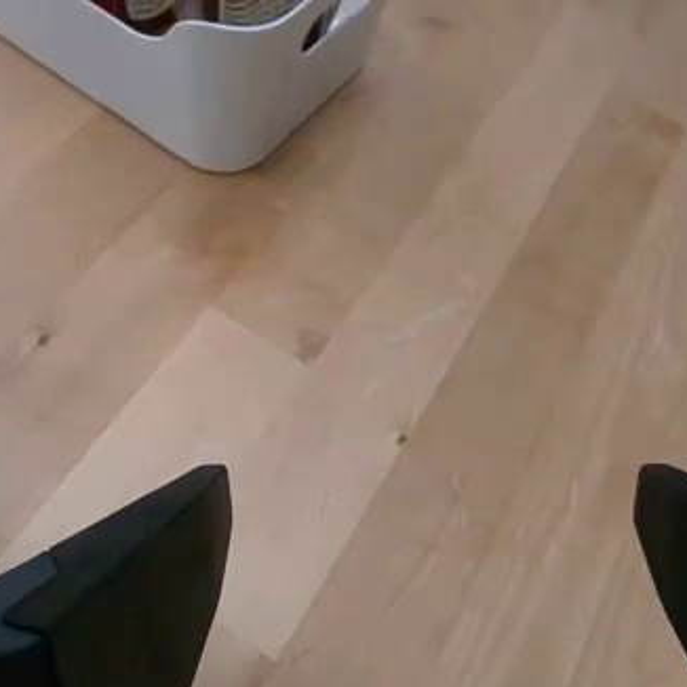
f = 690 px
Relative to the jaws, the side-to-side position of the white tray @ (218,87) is 6.5 centimetres to the left.
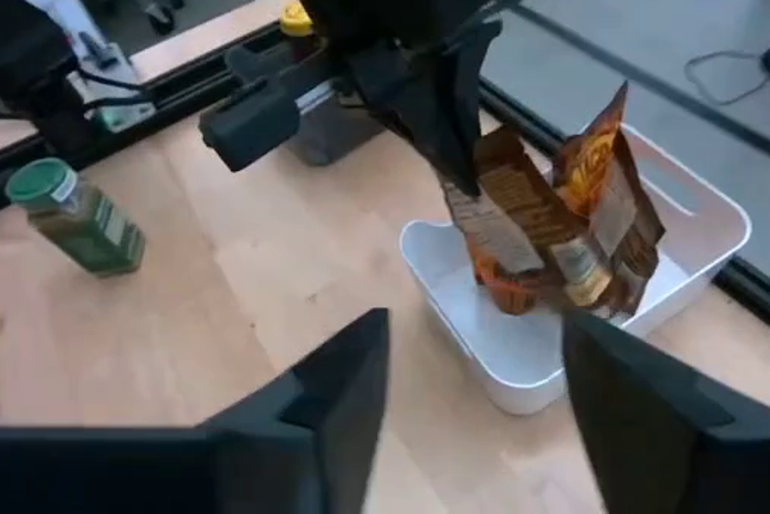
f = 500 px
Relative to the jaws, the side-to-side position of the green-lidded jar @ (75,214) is 28.7 centimetres to the left.
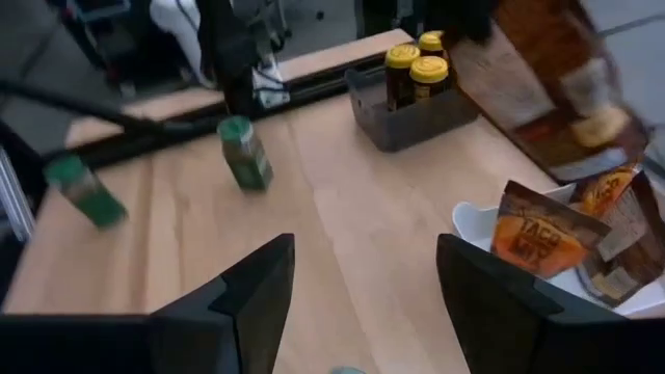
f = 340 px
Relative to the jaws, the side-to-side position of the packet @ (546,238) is 17.6 centimetres to the right.
